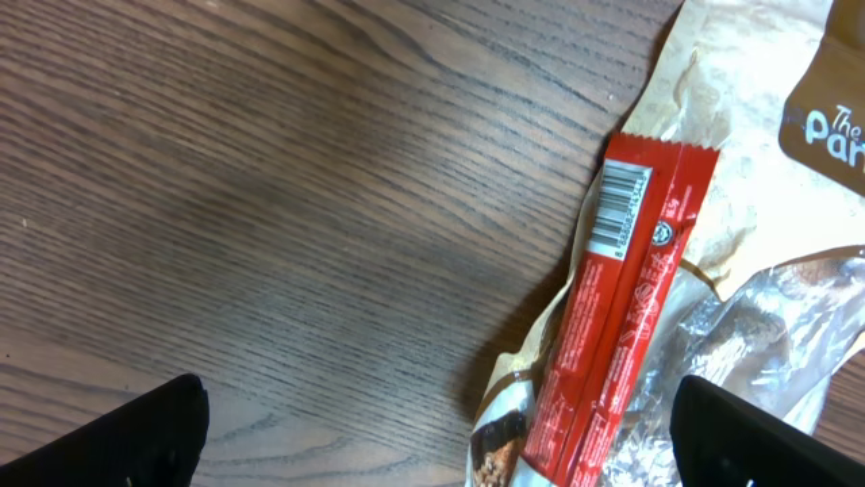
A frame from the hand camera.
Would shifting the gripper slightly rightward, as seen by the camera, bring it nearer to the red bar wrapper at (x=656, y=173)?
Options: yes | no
yes
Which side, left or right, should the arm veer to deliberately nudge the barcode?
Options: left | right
right
